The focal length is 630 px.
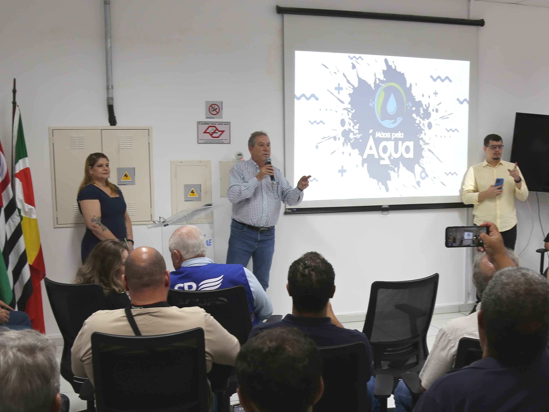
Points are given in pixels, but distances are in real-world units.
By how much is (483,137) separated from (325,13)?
2.14 meters

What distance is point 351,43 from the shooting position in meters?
6.09

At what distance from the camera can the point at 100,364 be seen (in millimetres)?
2299

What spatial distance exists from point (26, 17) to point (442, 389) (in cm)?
494

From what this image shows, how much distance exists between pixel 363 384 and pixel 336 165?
406 cm

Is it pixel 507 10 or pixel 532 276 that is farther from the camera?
pixel 507 10

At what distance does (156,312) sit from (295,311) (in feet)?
1.82

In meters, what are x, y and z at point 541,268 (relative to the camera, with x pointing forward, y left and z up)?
(6.26, -2.78, -0.65)

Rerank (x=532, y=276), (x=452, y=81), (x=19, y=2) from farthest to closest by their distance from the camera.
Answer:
(x=452, y=81)
(x=19, y=2)
(x=532, y=276)

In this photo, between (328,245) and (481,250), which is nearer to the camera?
(481,250)

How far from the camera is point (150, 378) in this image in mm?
2344

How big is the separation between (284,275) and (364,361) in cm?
383

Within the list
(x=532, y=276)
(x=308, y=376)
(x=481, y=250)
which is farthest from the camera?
(x=481, y=250)

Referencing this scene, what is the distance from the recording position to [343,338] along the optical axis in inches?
90.7

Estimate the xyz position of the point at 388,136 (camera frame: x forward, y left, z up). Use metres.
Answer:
(6.26, -1.15, 0.69)

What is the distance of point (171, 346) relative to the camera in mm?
2323

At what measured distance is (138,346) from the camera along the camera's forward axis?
7.49ft

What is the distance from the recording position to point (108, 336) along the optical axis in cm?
226

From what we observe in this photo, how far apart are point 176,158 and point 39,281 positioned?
1.55 meters

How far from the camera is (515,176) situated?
20.7ft

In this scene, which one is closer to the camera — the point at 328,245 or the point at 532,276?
the point at 532,276

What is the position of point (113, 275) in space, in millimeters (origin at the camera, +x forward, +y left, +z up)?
(3348, 838, -370)

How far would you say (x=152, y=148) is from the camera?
5677mm
